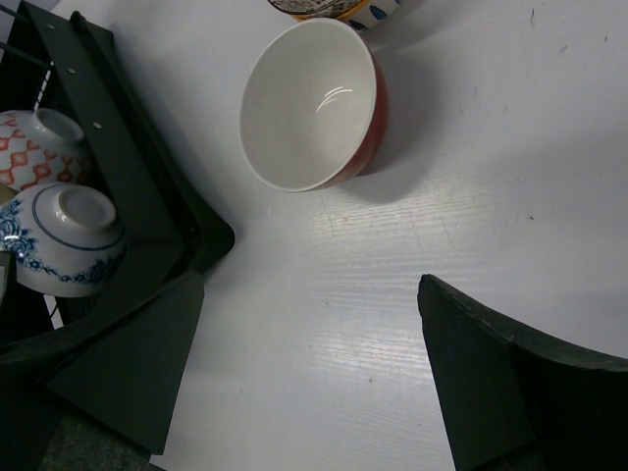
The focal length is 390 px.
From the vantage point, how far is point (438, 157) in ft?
0.87

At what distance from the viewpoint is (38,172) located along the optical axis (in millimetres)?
379

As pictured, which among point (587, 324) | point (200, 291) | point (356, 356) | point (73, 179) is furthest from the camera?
point (73, 179)

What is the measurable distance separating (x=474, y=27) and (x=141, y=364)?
27.2 centimetres

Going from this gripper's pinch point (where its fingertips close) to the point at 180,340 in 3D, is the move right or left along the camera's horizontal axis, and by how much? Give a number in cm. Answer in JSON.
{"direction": "left", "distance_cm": 4.1}

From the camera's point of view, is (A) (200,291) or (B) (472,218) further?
(B) (472,218)

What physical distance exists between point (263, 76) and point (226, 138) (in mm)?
123

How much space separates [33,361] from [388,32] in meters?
0.30

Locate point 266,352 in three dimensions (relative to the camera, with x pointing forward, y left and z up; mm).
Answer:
(356, 51, -110)

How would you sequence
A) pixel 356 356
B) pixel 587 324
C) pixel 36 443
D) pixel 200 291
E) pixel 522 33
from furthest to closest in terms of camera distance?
pixel 356 356
pixel 522 33
pixel 587 324
pixel 200 291
pixel 36 443

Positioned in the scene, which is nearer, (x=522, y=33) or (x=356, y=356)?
(x=522, y=33)

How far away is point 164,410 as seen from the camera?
0.378 ft

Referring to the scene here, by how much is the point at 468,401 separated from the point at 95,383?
0.286ft

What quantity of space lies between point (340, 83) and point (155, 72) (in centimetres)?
28.7

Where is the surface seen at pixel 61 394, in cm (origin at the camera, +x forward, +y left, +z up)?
(7.0, 4.8, -3.0)

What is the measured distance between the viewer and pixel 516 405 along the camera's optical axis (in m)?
0.07

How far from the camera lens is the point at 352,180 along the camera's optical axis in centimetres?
30.5

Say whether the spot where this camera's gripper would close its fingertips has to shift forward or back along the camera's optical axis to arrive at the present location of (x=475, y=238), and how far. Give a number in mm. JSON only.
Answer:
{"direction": "forward", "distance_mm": 101}

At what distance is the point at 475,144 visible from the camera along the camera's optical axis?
0.823 feet

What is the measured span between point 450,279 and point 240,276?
20.4 cm

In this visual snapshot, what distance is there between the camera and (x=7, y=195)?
40.5 cm

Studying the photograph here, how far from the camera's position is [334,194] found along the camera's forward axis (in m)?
0.32

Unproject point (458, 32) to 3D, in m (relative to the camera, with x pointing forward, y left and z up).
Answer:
(0.258, -0.093, 0.136)

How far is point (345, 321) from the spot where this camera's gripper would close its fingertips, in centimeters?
16.8

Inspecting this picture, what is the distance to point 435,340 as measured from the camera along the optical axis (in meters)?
0.12

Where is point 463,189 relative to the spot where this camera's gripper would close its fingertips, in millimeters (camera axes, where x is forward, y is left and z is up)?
(106, -100, 47)
